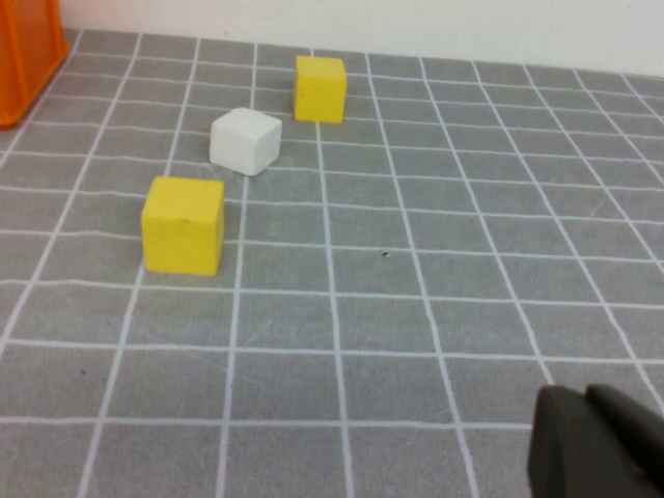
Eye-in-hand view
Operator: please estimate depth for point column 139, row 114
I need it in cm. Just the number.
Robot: 44.7
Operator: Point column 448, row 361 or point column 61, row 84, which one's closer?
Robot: point column 448, row 361
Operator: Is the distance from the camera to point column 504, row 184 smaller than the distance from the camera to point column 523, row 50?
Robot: yes
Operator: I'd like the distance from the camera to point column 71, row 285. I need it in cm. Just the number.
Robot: 31.0
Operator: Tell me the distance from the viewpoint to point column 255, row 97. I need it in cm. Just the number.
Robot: 49.0
